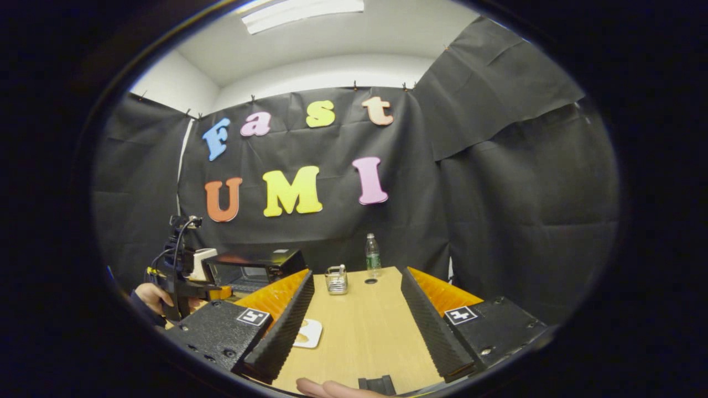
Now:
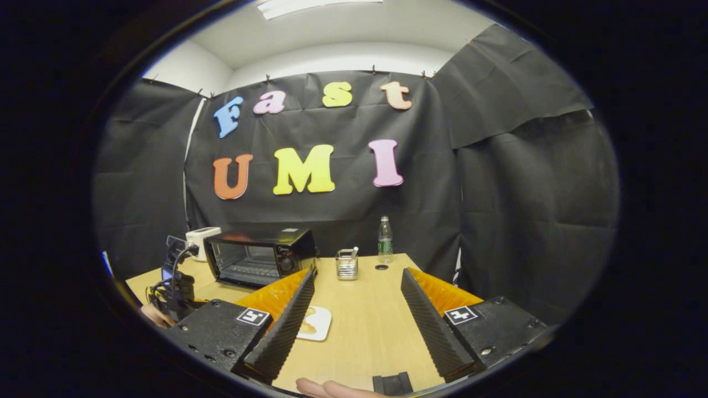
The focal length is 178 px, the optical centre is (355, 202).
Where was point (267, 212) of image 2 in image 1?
[259, 234]
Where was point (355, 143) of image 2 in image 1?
[340, 162]
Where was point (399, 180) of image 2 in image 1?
[384, 197]
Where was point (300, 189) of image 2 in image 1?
[289, 210]
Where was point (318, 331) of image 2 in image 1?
[310, 340]
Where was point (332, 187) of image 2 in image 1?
[319, 207]
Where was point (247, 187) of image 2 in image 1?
[239, 210]
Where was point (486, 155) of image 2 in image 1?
[468, 164]
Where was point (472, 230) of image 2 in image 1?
[460, 239]
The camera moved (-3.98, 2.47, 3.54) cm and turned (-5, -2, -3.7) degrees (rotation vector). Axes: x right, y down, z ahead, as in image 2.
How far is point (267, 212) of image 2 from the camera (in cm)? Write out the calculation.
In image 1: (259, 234)
Lens distortion: too large to triangulate
Depth ≈ 93.0 cm
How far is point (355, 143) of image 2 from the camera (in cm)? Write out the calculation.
In image 1: (340, 162)
Lens distortion: too large to triangulate
Depth ≈ 98.8 cm
